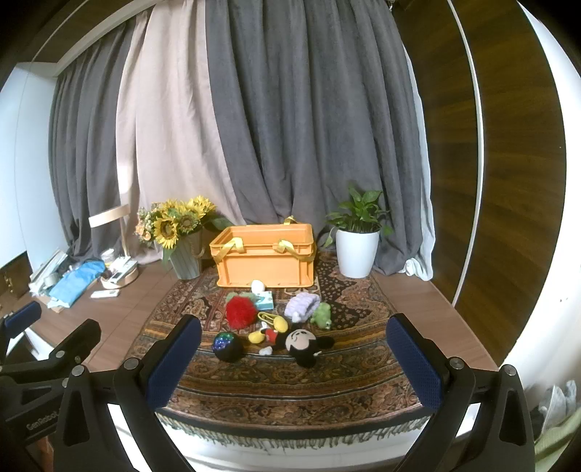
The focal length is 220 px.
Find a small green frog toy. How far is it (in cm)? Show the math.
Location: (321, 315)
Edges: (318, 328), (329, 305)
Span in pixels = √((329 − 318)² + (328 − 305)²) = 25 px
Physical span ≈ 5.6 cm
Depth = focal length × physical span / span in pixels = 220 × 5.6 / 25 = 49.3 cm
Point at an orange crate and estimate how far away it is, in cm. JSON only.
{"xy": [265, 258], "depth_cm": 61.3}
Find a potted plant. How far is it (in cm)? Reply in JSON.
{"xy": [358, 247], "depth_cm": 62.9}
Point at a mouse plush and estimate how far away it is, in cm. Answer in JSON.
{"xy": [298, 343], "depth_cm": 38.3}
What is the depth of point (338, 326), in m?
0.482
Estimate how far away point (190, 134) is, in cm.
65.2
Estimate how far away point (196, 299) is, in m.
0.596
